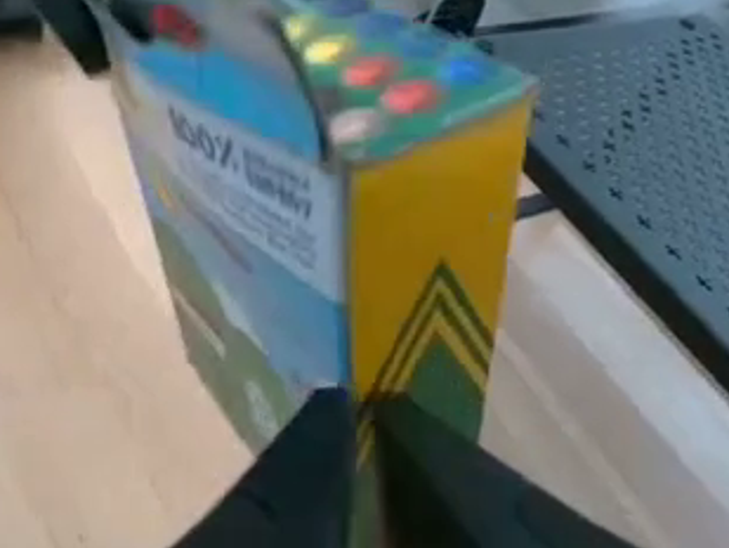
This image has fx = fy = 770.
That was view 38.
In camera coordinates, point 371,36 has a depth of 4.0 inches.
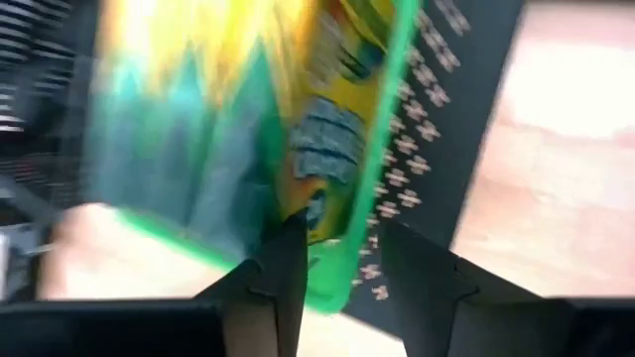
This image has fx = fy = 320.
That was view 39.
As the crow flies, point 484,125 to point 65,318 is 5.7 inches.
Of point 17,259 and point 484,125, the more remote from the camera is point 17,259.
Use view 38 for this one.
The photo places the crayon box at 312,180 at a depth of 3.5 inches.
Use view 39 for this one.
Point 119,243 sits 17.6 inches from the camera.
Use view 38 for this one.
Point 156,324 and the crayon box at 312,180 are 12.2 inches apart.
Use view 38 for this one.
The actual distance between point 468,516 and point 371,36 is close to 2.4 inches.
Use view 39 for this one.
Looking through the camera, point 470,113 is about 5.3 inches away.
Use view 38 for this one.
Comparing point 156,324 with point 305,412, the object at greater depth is point 156,324.
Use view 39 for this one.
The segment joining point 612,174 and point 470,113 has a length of 7.5 inches.
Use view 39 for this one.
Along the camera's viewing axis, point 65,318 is 1.3 inches out.
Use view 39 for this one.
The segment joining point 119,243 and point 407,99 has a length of 17.9 inches.
